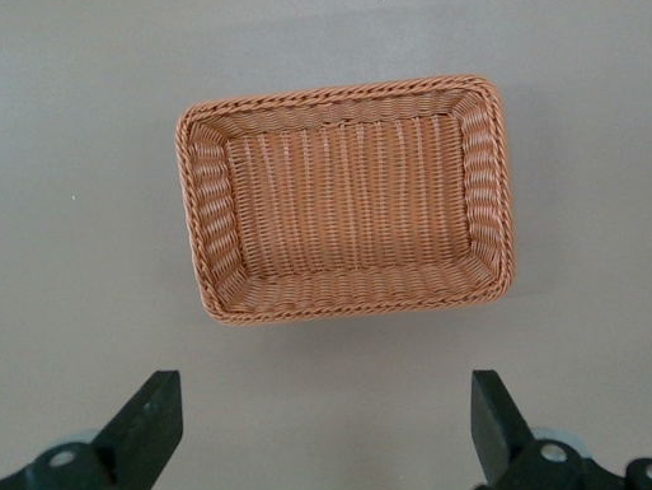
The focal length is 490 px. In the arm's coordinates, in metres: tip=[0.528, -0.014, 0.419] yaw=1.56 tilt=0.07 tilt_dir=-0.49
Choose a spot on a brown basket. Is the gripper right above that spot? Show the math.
Brown basket: pixel (352, 199)
Going straight down, the gripper lands at: (362, 194)
Gap right in the picture ≈ -0.011 m
Gap up in the picture ≈ -0.006 m
Picture right, in the arm's axes = (cos(yaw), sin(yaw)) = (cos(1.56), sin(1.56)) = (0.011, 1.000)
Picture up, in the arm's axes = (-sin(yaw), cos(yaw)) = (-1.000, 0.011)
Move = gap right * picture right + gap up * picture up = -0.011 * (0.011, 1.000) + (-0.006) * (-1.000, 0.011) = (0.006, -0.011) m
Target = tip + move = (0.528, -0.014) + (0.006, -0.011) = (0.534, -0.025) m
Distance to move = sqrt(0.006^2 + (-0.011)^2) = 0.013 m
Lined up (within 0.02 m)? 0.013 < 0.02, so yes
